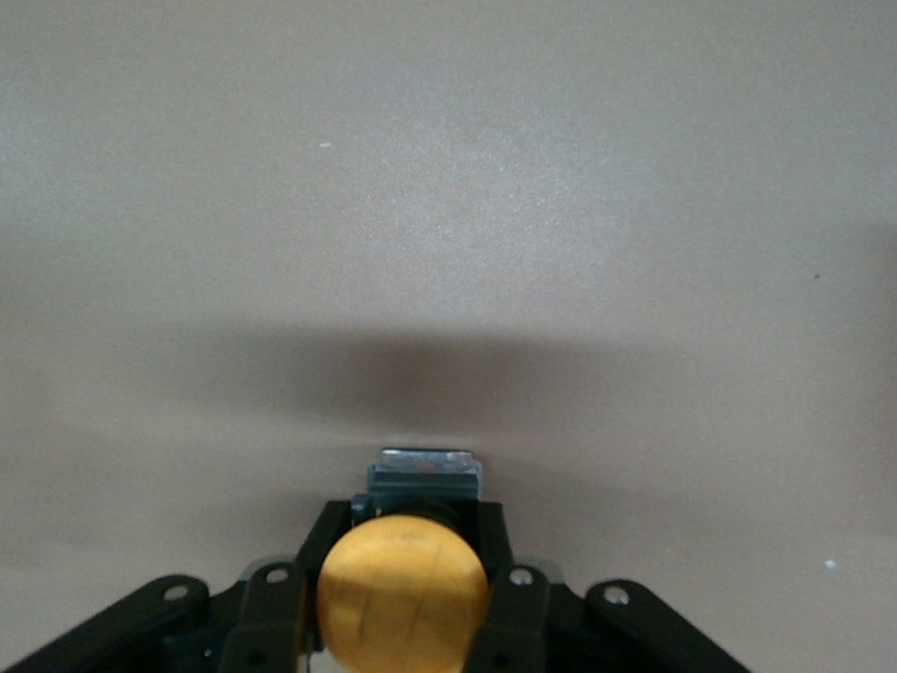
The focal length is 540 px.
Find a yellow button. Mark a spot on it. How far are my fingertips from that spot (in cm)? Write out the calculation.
Where the fingertips would meet: pixel (416, 536), depth ~ 16.4 cm
Yellow button: pixel (402, 588), depth ~ 11.5 cm
Forward = object depth - fingertip depth = 11.5 - 16.4 = -4.9 cm
Right of the fingertips ~ 0.0 cm
Down from the fingertips ~ -0.7 cm
Straight-line distance = sqrt(forward**2 + right**2 + down**2) = sqrt((-4.9)**2 + 0.0**2 + (-0.7)**2) = 4.9 cm
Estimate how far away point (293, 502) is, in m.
0.198
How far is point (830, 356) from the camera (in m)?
0.192
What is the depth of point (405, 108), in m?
0.185
